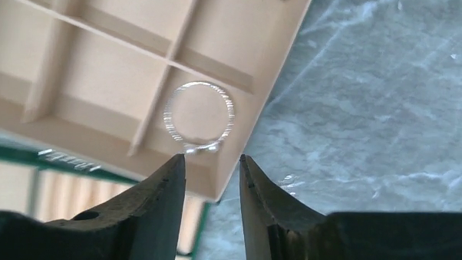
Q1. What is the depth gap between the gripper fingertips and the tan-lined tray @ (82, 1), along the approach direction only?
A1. 5.4 in.

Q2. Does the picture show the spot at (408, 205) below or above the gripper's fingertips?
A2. Below.

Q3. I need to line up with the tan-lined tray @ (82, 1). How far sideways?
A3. Left 4.0 in.

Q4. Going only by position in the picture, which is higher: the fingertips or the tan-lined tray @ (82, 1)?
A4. The tan-lined tray @ (82, 1).

